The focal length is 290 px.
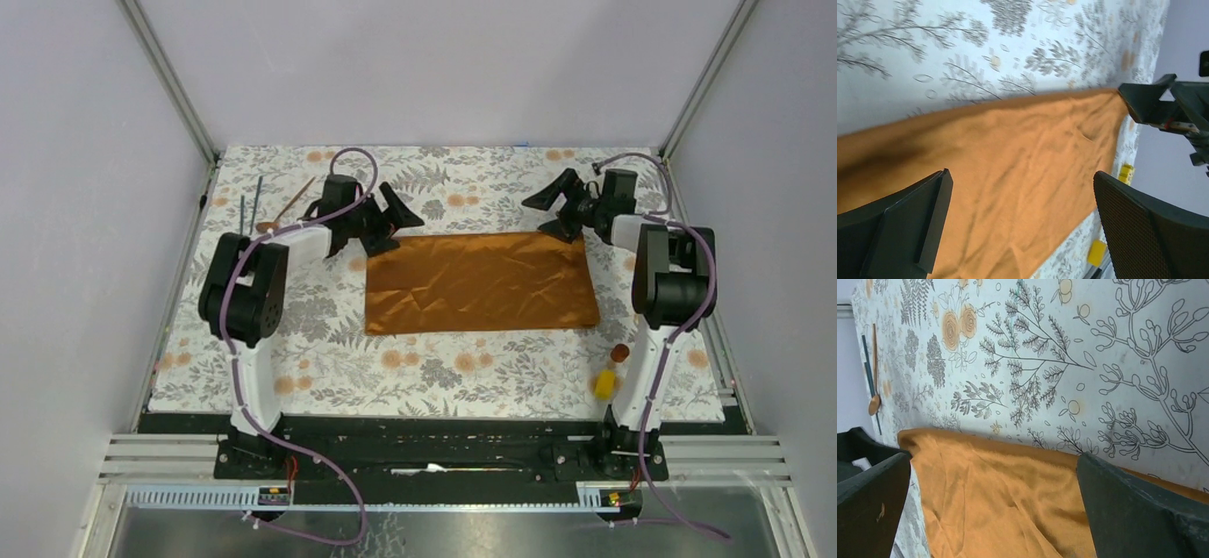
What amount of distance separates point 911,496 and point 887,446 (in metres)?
0.186

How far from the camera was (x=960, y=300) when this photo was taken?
26.7cm

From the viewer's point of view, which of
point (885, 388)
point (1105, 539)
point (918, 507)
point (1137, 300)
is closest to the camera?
point (1105, 539)

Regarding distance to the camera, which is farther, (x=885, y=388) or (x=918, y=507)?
(x=885, y=388)

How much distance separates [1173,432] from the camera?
13.6 cm

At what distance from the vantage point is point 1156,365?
13.7 centimetres

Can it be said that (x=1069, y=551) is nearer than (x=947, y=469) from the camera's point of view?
Yes

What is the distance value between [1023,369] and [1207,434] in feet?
0.402

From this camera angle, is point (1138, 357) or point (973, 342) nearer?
point (1138, 357)

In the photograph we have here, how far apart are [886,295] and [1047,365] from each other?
395 mm

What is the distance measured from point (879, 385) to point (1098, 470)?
2.029 feet

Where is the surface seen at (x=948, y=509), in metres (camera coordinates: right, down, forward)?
(-0.102, 0.124, 0.387)

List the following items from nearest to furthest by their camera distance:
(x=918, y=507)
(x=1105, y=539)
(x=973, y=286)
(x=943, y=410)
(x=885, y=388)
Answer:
(x=1105, y=539) → (x=973, y=286) → (x=943, y=410) → (x=918, y=507) → (x=885, y=388)

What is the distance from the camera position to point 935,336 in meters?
0.327

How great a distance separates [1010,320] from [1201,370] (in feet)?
0.435

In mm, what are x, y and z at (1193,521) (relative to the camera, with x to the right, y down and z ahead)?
(36, 22, 66)

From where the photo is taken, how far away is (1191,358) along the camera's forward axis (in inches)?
4.92

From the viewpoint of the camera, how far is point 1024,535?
0.247 metres

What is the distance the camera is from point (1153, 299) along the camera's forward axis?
0.436 feet

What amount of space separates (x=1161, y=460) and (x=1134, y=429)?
0.062 feet

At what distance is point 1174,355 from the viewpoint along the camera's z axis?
0.130 metres

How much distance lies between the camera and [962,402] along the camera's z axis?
0.301 m

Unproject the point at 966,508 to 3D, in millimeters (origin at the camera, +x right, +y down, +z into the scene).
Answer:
(-68, 106, 339)
